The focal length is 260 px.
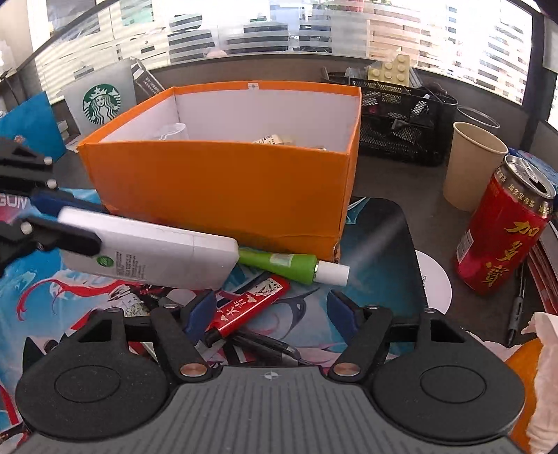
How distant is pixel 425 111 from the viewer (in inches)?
10.98

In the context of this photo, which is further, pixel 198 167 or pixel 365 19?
pixel 365 19

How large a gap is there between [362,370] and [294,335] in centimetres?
12.5

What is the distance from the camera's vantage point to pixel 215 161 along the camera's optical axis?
0.177m

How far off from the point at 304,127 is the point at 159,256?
0.864 ft

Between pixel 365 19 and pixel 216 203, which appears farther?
pixel 365 19

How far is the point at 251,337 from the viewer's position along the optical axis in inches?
6.63

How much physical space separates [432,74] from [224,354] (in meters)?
0.480

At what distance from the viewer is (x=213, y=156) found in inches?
6.87

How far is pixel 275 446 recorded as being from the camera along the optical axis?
3.3 cm

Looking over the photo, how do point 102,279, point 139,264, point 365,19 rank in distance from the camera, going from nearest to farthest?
point 139,264, point 102,279, point 365,19

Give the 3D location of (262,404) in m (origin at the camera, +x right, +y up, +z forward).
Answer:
(-0.001, -0.034, 0.044)

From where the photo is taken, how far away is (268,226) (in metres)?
0.203

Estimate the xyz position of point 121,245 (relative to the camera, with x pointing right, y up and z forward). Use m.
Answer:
(-0.088, -0.008, 0.139)

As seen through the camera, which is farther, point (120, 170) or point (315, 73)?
point (315, 73)

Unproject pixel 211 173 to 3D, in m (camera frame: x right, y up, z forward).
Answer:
(-0.043, 0.043, 0.185)

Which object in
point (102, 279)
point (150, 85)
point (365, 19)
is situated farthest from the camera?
point (150, 85)

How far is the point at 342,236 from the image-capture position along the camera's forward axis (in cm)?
23.8

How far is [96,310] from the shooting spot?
191 mm

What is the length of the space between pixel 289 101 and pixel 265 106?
0.118 ft

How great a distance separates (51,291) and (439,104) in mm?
524

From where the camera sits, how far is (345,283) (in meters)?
0.185

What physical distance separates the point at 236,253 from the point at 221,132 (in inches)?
10.48
